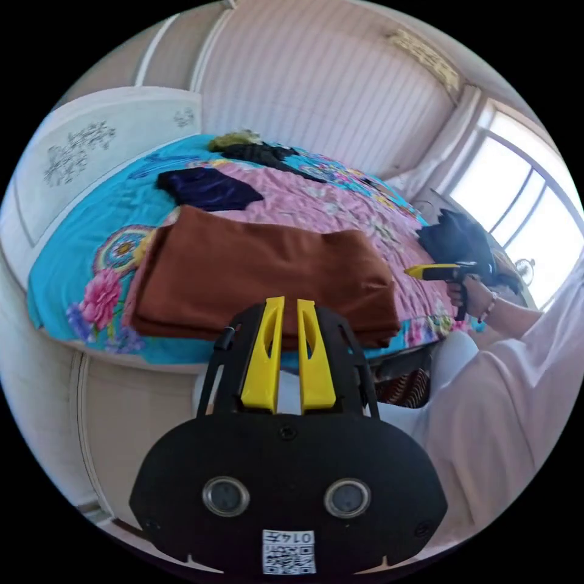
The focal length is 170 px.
camera distance: the spot at pixel (423,190) less than the spot at pixel (416,219)? Yes or no?
=> No
camera distance: the spot at pixel (249,197) less than the spot at pixel (376,276)? Yes or no?
=> No
camera distance: the spot at pixel (432,247) less than the spot at pixel (215,200)? Yes or no?
=> No
So how far away from us is the spot at pixel (359,435) in this picture (centimeters)? A rough figure will do.
=> In camera coordinates, the spot at pixel (359,435) has a depth of 4 cm.
Next, the distance between the spot at pixel (416,219) and the spot at pixel (215,200). Report lengths in centimeters. A rough figure will do.
=> Straight-line distance, the spot at pixel (416,219) to the spot at pixel (215,200): 159 cm.
